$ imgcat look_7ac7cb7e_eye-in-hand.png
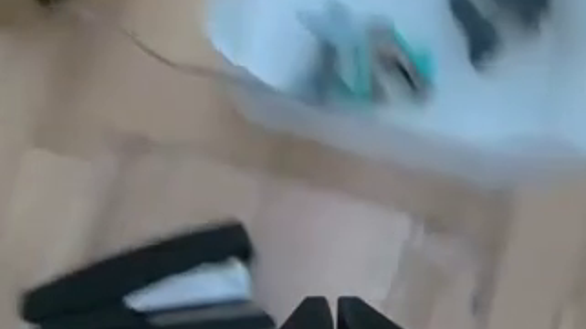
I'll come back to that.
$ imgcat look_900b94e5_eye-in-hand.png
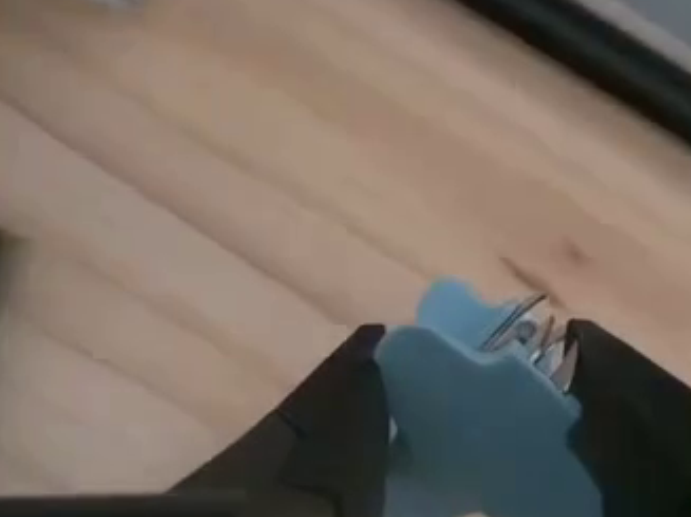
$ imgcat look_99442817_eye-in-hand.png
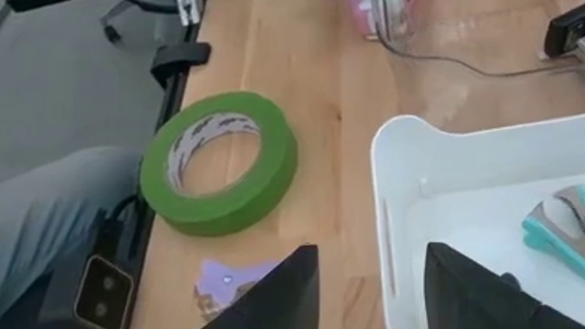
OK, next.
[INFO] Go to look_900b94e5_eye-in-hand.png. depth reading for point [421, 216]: 24.9 cm
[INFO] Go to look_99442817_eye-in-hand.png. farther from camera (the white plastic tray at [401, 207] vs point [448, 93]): point [448, 93]
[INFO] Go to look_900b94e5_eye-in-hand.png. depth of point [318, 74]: 26.1 cm
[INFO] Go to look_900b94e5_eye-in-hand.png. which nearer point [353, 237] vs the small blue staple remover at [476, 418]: the small blue staple remover at [476, 418]
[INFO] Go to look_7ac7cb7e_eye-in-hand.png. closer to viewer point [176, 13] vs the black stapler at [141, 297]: the black stapler at [141, 297]
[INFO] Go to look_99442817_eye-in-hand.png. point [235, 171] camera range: 38.2 cm
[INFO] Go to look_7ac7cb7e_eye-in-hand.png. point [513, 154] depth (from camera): 30.6 cm
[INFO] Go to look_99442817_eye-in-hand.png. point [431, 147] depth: 27.4 cm
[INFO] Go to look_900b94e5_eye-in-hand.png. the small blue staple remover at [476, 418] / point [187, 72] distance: 20.3 cm
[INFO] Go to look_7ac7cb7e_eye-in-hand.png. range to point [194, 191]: 34.3 cm
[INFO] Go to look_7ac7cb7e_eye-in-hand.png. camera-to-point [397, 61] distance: 35.6 cm
